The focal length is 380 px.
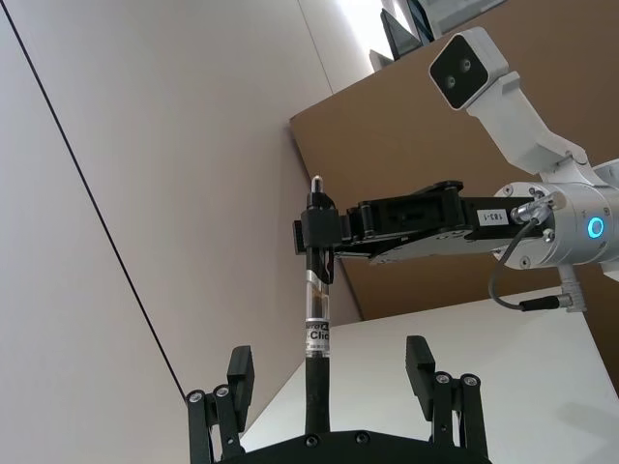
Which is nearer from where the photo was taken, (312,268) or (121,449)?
(312,268)

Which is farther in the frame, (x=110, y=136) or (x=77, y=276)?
(x=110, y=136)

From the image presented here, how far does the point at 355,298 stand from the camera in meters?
1.041

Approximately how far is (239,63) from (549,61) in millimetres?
628

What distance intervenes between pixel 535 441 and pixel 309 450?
0.433 metres

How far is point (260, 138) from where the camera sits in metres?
0.846

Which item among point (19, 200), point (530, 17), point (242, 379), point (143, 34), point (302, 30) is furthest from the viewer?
point (302, 30)

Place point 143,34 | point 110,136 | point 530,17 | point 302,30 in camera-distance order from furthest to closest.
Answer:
point 302,30 → point 530,17 → point 143,34 → point 110,136

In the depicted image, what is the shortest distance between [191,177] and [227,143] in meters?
0.135

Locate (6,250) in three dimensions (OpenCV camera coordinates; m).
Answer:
(-0.320, 0.026, 0.396)

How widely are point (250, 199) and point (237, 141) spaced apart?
0.398 feet

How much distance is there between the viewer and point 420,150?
2.799 feet

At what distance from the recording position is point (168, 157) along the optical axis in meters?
0.610

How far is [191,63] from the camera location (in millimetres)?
705

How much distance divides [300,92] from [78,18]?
0.624 meters

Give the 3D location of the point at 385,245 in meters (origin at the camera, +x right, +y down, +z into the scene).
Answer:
(0.041, 0.010, 0.210)

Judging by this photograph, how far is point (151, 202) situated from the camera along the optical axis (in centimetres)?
56.4

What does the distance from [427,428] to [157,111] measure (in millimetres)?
608

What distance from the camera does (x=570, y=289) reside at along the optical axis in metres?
0.250

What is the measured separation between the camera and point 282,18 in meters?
1.089

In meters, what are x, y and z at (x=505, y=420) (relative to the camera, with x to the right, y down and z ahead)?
(0.242, 0.243, 0.470)

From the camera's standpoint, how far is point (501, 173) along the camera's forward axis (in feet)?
2.621

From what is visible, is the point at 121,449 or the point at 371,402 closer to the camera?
the point at 121,449
